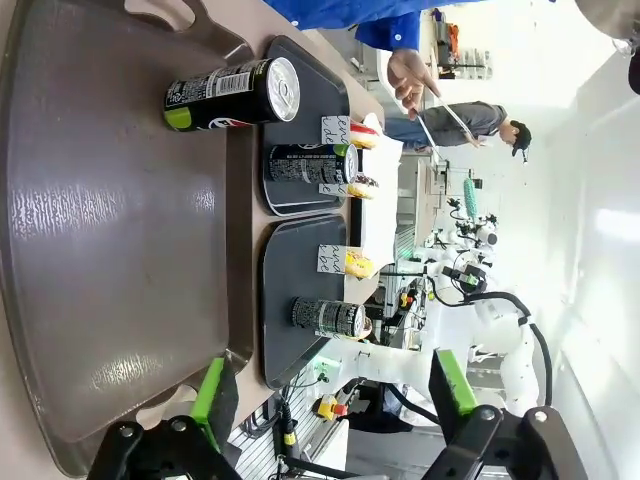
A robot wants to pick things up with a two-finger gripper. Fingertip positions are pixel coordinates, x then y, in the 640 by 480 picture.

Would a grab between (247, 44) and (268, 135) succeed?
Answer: Yes

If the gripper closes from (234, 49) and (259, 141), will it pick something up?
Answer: Yes

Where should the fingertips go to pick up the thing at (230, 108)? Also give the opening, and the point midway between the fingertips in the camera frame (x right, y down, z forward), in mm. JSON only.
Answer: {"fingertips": [[246, 50], [257, 136]], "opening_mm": 74, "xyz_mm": [-56, -124, 276]}

